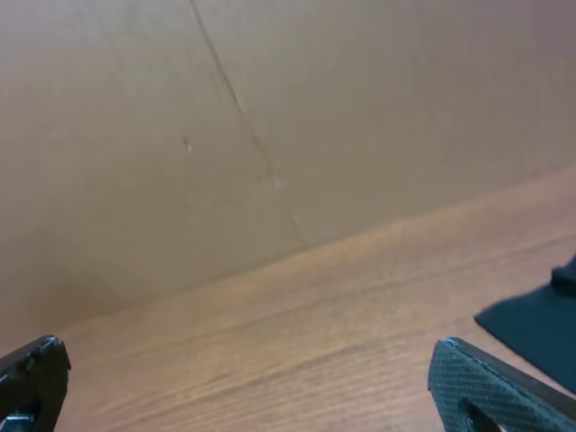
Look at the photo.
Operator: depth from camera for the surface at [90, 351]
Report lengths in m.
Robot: 0.64 m
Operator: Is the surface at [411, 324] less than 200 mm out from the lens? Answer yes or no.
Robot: No
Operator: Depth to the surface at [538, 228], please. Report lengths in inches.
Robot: 19 in
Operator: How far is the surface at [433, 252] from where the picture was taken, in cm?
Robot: 52 cm
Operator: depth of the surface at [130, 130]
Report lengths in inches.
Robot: 23 in
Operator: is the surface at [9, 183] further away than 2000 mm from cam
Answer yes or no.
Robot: No
